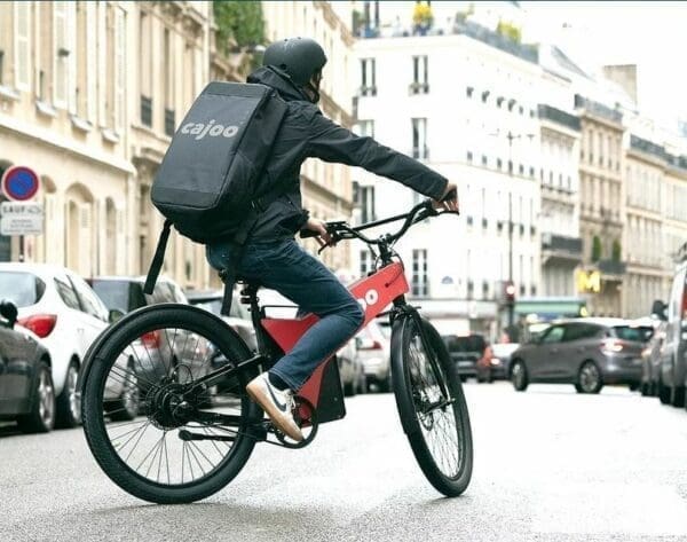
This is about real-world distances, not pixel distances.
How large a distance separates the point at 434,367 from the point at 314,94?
141cm

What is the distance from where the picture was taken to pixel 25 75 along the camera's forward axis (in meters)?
36.2

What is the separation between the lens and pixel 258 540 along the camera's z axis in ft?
26.7

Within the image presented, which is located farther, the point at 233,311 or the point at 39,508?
the point at 233,311

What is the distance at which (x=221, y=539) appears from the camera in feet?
26.7

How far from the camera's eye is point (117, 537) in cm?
819

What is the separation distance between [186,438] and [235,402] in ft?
1.02

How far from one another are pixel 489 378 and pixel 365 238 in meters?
61.2

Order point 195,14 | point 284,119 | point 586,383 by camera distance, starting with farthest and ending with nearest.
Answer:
point 195,14, point 586,383, point 284,119

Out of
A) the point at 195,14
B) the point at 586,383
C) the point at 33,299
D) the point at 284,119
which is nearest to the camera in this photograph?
the point at 284,119

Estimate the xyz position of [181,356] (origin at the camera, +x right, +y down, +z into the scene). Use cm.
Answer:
(-70, 37, 942)

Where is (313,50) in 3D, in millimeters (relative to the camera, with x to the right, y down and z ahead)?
(-131, -949, 9477)

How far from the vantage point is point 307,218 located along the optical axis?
938 centimetres

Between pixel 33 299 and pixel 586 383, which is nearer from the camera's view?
pixel 33 299

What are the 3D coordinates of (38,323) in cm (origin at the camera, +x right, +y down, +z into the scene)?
(-285, 49, 2047)

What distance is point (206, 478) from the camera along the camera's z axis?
9414 mm

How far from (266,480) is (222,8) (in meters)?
44.6

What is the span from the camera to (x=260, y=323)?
9.51m

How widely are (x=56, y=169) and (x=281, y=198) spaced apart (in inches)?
1175

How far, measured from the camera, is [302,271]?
9328 millimetres

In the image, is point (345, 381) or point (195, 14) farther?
point (195, 14)

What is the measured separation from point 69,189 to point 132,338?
3121cm

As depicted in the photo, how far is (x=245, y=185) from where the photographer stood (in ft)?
29.6
